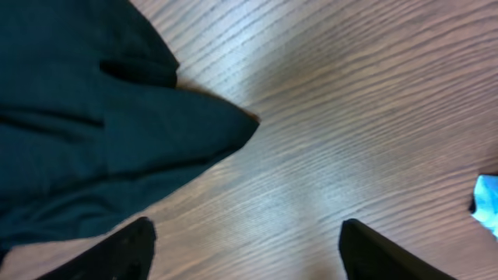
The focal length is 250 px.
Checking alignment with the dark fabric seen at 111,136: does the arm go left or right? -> left
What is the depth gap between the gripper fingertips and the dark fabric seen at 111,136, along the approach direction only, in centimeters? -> 19.0 centimeters
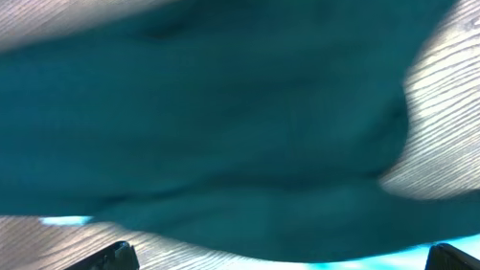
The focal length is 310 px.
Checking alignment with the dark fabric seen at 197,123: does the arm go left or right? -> left
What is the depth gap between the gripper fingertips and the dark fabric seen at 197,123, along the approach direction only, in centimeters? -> 27.5 centimeters
